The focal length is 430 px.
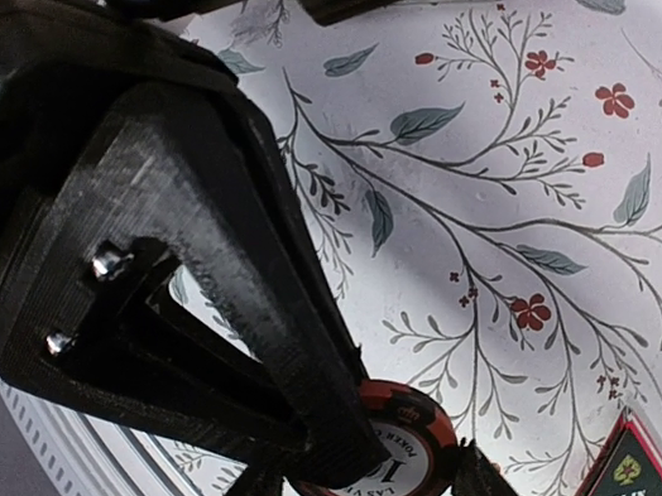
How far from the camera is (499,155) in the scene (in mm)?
160

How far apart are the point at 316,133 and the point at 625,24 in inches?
5.92

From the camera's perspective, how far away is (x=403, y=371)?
170mm

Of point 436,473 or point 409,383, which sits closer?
point 436,473

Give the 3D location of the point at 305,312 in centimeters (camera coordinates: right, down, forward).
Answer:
(-0.4, 1.0, 6.9)

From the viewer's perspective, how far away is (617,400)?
140mm

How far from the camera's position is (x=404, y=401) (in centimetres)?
8.2

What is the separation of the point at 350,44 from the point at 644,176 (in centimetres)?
14.0

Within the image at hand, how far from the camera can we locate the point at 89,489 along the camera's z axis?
0.752 ft

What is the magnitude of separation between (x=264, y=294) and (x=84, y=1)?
5.5 centimetres

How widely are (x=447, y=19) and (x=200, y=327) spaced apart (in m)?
0.160

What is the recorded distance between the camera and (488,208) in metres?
0.161

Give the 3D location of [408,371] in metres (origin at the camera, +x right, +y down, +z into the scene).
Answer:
(0.031, 0.051, 0.169)

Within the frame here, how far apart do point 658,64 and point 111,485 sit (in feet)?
1.226

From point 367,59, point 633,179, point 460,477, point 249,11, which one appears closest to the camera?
point 460,477

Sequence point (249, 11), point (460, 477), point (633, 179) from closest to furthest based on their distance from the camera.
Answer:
point (460, 477), point (633, 179), point (249, 11)

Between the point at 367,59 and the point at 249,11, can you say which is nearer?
the point at 367,59

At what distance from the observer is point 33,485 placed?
253 mm

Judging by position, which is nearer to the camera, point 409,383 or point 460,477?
point 460,477

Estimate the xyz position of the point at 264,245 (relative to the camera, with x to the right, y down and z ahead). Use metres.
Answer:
(-0.010, 0.000, 0.065)

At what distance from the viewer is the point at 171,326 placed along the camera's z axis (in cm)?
9.5

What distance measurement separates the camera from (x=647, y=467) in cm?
12.8
